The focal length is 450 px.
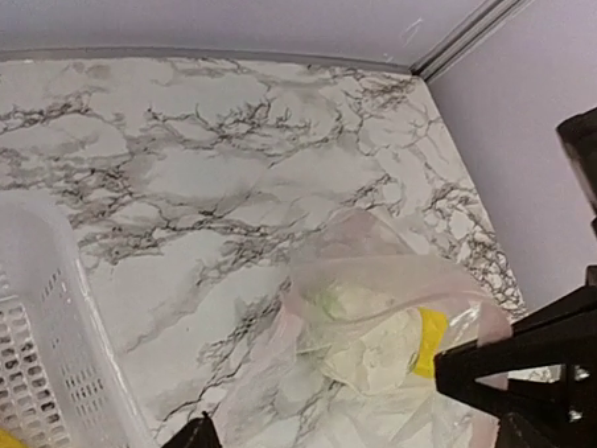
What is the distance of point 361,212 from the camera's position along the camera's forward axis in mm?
513

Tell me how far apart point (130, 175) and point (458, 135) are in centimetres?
53.7

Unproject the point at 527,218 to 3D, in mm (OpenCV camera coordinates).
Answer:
(349, -6, 619)

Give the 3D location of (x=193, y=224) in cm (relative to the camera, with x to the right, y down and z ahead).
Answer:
(-9.8, 0.0, 40.7)

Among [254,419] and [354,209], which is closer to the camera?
[254,419]

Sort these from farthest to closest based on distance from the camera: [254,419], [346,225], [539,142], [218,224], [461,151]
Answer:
[461,151] → [539,142] → [346,225] → [218,224] → [254,419]

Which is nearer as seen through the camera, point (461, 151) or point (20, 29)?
point (20, 29)

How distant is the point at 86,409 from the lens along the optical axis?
0.26 meters

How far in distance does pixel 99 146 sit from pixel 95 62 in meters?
0.10

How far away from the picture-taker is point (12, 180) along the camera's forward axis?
0.34 meters

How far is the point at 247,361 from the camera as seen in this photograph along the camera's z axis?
37.9 cm

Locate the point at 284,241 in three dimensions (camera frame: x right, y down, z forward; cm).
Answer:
(-1.4, 1.7, 44.9)

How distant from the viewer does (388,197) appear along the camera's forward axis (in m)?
0.55

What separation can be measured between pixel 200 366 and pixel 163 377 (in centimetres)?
3.4

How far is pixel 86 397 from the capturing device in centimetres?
25.7

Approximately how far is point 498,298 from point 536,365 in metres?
0.47

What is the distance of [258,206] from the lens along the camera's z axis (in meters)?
0.45

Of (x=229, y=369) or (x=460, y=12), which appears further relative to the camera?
(x=460, y=12)

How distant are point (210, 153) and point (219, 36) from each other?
166mm

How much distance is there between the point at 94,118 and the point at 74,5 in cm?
11.9

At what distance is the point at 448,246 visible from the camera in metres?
0.57

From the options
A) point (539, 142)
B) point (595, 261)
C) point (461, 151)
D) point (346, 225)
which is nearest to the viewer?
point (346, 225)

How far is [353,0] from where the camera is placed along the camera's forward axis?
0.52m
